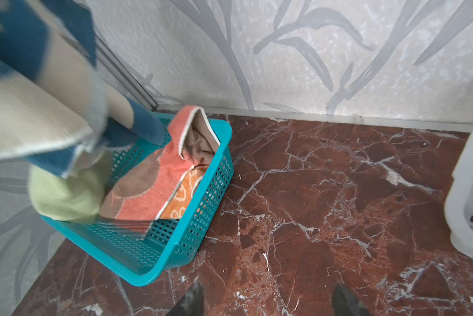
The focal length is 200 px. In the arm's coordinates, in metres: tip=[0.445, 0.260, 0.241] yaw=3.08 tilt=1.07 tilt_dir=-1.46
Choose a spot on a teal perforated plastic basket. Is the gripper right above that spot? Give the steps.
Teal perforated plastic basket: at (186, 245)
Spot straight below the gripper: (314, 306)
Offset right in the image ≈ -0.184 m
Offset up in the image ≈ 0.081 m
Image right, in the arm's axes = (cos(yaw), sin(yaw)) = (cos(3.08), sin(3.08)) = (-0.998, 0.062)
Image up, in the arm's axes = (-sin(yaw), cos(yaw)) = (-0.062, -0.998)
Move = offset right · image right + offset up · image up = -0.184 · (-0.998, 0.062) + 0.081 · (-0.062, -0.998) = (0.179, -0.092) m
Target = tip + move = (0.445, 0.260) + (0.179, -0.092) = (0.624, 0.168) m
Distance to move = √(0.179² + (-0.092)²) = 0.201 m
Lined up (within 0.02 m)? 0.201 ≥ 0.02, so no
